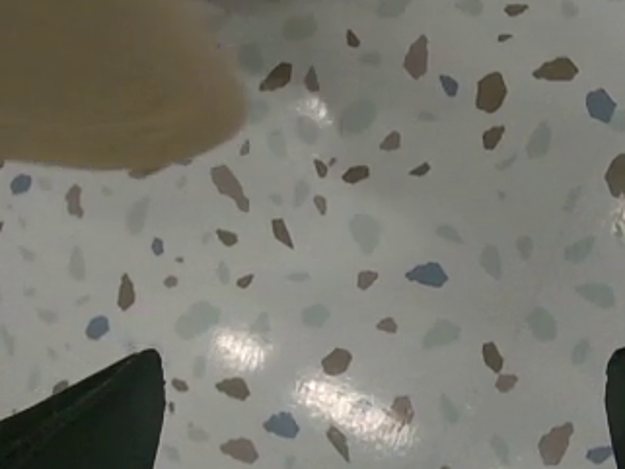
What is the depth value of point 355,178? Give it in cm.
37.2 centimeters
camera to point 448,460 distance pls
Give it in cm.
33.7 centimeters
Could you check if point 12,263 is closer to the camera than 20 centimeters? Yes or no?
no
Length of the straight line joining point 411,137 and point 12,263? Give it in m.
0.244 meters
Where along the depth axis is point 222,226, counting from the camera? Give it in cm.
40.0 centimeters
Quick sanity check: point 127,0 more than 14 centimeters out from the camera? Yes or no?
yes
